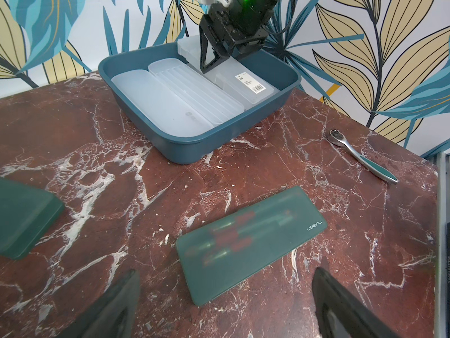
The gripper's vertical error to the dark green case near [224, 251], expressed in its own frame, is 4 in down.
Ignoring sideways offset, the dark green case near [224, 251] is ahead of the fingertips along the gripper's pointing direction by 4 in.
